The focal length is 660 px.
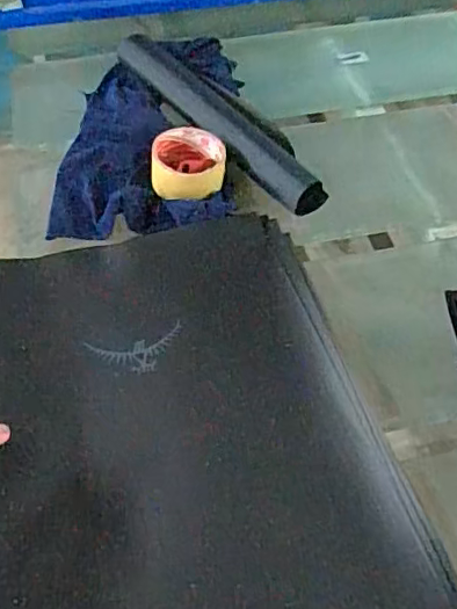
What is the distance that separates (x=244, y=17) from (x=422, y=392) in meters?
0.574

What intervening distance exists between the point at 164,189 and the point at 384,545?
402mm

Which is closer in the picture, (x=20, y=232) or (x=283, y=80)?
(x=20, y=232)

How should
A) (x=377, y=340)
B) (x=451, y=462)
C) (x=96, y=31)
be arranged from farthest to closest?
(x=96, y=31) → (x=377, y=340) → (x=451, y=462)

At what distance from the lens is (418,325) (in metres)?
0.639

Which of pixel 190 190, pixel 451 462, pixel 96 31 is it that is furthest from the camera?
pixel 96 31

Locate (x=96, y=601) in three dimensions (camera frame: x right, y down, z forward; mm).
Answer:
(-96, 214, 492)

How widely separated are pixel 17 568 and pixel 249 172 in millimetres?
442

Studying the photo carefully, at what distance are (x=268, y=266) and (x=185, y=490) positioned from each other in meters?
0.223

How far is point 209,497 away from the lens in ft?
1.754

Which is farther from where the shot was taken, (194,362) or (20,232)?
(20,232)

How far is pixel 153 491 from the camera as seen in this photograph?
0.540 metres

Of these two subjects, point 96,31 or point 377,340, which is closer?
point 377,340

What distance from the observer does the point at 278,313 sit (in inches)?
23.77

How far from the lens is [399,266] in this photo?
679 mm

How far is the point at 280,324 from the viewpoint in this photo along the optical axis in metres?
0.597

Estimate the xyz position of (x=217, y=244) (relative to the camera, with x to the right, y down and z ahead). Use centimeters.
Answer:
(-1.1, -6.2, 66.5)

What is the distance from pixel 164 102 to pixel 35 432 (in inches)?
17.55

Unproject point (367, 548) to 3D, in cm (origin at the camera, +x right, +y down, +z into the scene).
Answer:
(9.9, 17.5, 50.0)

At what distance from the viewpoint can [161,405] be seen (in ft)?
1.886

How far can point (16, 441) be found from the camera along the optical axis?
0.548 meters

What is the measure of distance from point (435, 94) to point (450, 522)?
21.48 inches

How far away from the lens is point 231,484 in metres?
0.538
